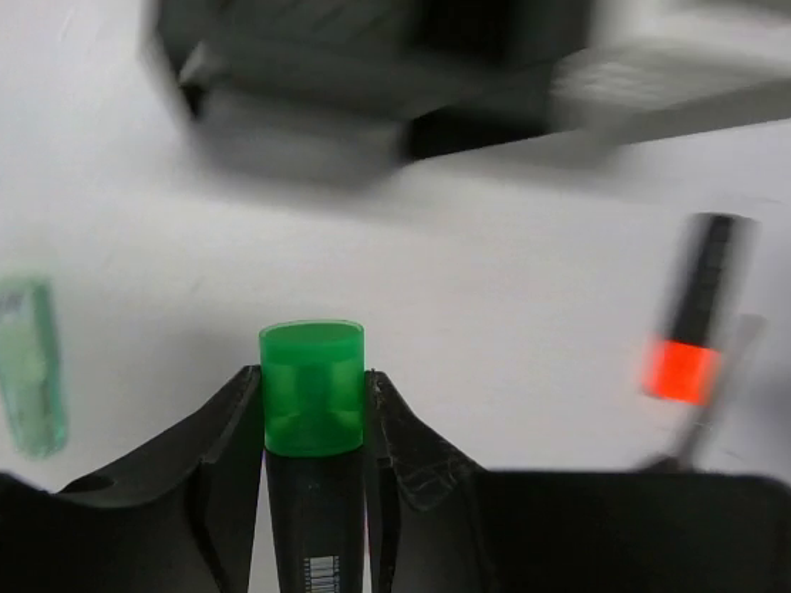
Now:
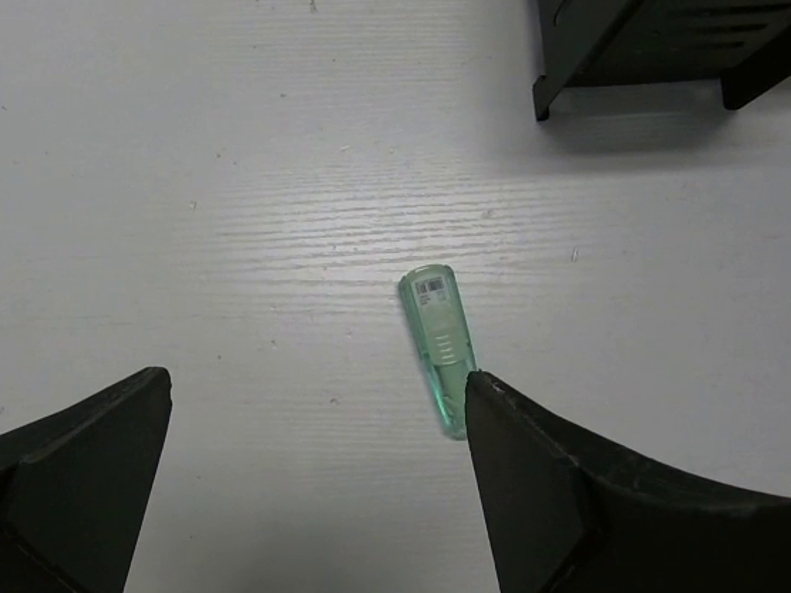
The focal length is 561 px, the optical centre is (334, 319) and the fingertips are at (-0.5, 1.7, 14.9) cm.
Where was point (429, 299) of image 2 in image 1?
[6, 316]
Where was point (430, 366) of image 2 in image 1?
[4, 387]
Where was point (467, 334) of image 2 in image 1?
[51, 352]
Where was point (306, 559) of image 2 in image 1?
out of view
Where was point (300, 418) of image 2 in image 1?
out of view
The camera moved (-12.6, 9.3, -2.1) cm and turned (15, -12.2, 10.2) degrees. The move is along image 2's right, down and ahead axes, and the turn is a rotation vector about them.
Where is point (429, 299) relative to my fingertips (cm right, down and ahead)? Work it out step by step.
Same point in image 1: (6, 316)
Lens distortion: small
Corrected for the turn = (6, 316) rotated by (-15, 12.2, -10.2) degrees = (157, 505)
Disparity in x = 157 − 429 = -272 px
Pixels from centre = 157 − 334 = -177 px
Depth = (focal length × move right − pixels from centre × move ahead) ÷ disparity = (561 × (-12.6) − (-177) × (-2.1)) ÷ (-272) = (-7068.6 − 371.7) ÷ (-272) = -7440.3 ÷ (-272) = 27.4 cm
Right of the camera = (x − centre x) × depth ÷ focal length = (429 − 334) × 27.4 ÷ 561 = 4.6 cm
Down from the camera = (y − centre y) × depth ÷ focal length = (299 − 319) × 27.4 ÷ 561 = -1.0 cm
Offset = (right, down, depth) − fingertips = (4.6, -1.0, 27.4) − (-0.5, 1.7, 14.9) = (5.1, -2.7, 12.5) cm
Between the fingers? no
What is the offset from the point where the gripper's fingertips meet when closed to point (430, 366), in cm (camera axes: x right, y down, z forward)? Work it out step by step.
Same point in image 1: (4, 387)
Lens distortion: small
Corrected for the turn = (4, 387) rotated by (-15, 12.2, -10.2) degrees = (159, 578)
Disparity in x = 159 − 430 = -271 px
Pixels from centre = 159 − 334 = -175 px
Depth = (focal length × move right − pixels from centre × move ahead) ÷ disparity = (561 × (-12.6) − (-175) × (-2.1)) ÷ (-271) = (-7068.6 − 367.5) ÷ (-271) = -7436.1 ÷ (-271) = 27.4 cm
Right of the camera = (x − centre x) × depth ÷ focal length = (430 − 334) × 27.4 ÷ 561 = 4.7 cm
Down from the camera = (y − centre y) × depth ÷ focal length = (366 − 319) × 27.4 ÷ 561 = 2.3 cm
Offset = (right, down, depth) − fingertips = (4.7, 2.3, 27.4) − (-0.5, 1.7, 14.9) = (5.2, 0.6, 12.5) cm
Between the fingers? no
